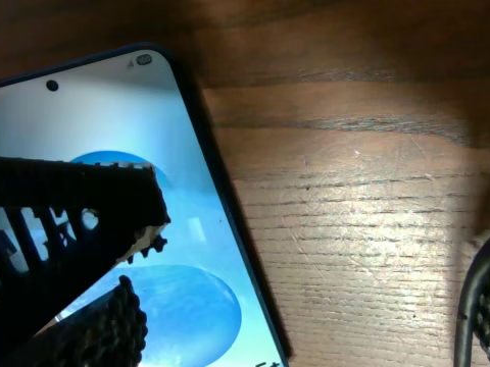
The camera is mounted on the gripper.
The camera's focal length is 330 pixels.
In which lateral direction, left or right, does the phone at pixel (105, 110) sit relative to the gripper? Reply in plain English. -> Pretty sure it's left.
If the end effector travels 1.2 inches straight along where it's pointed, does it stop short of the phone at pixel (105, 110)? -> yes
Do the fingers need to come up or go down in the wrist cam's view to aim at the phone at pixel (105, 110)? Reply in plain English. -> Shift up.
